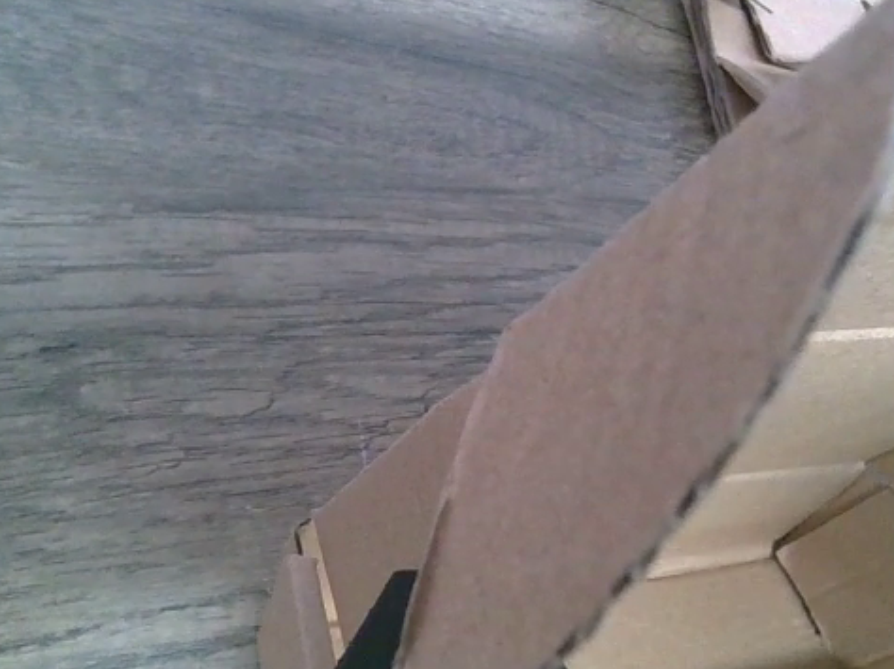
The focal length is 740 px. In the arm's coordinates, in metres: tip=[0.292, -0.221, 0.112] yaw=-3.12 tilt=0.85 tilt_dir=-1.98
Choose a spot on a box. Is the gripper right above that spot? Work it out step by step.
Box: pixel (740, 389)
Spot straight below the gripper: (323, 604)
Offset right in the image ≈ -0.003 m
Offset up in the image ≈ 0.016 m
Image right, in the arm's axes = (cos(yaw), sin(yaw)) = (cos(-3.12), sin(-3.12)) = (-1.000, -0.022)
Image up, in the arm's axes = (-sin(yaw), cos(yaw)) = (0.022, -1.000)
Move = offset right × image right + offset up × image up = -0.003 × (-1.000, -0.022) + 0.016 × (0.022, -1.000) = (0.003, -0.016) m
Goal = tip + move = (0.292, -0.221) + (0.003, -0.016) = (0.295, -0.237) m
Length of the move = √(0.003² + (-0.016)²) = 0.016 m
Lined up (within 0.02 m)? 0.016 < 0.02, so yes
